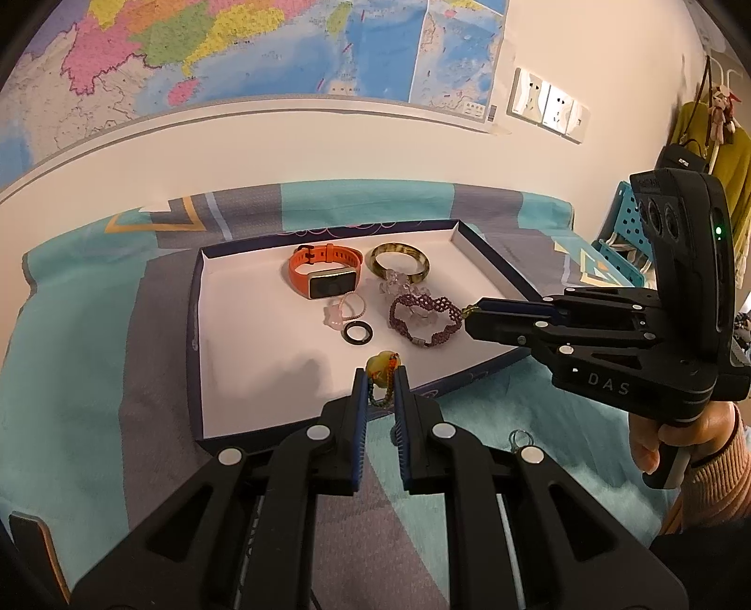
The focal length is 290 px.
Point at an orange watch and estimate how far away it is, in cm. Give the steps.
Pixel: (329, 282)
Edge pixels: (289, 273), (360, 269)
Size in pixels = √((360 - 289)² + (273 - 269)²) = 71 px
Physical size ≈ 6.1 cm
Distance from the camera = focal length · physical size / size in pixels = 290 · 6.1 / 71 = 24.9 cm
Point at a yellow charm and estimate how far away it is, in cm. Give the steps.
Pixel: (381, 365)
Edge pixels: (373, 382), (390, 351)
Size in pixels = √((390 - 373)² + (382 - 351)²) = 35 px
Physical size ≈ 1.6 cm
Distance from the camera = focal length · physical size / size in pixels = 290 · 1.6 / 35 = 13.3 cm
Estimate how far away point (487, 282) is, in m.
0.30
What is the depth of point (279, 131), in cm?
27.8
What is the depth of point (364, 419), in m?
0.09
